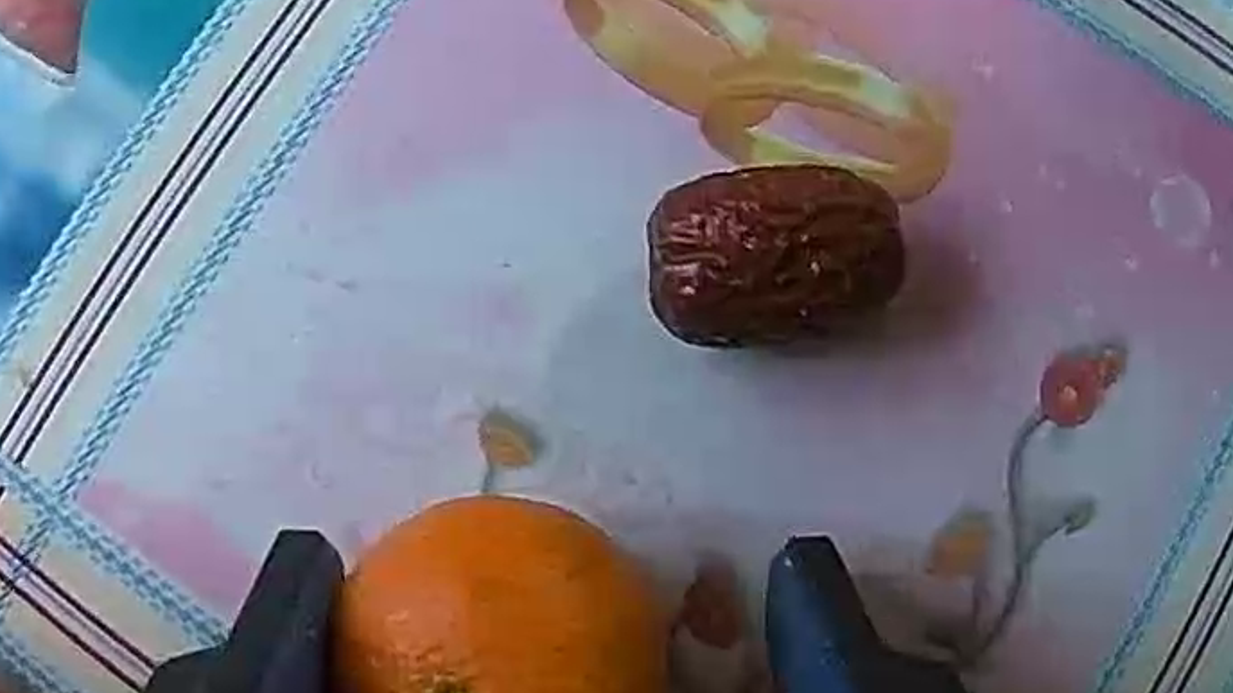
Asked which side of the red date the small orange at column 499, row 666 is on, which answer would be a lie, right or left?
right
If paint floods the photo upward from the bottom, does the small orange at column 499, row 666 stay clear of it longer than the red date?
no
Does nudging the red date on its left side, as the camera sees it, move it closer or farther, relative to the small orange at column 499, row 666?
farther
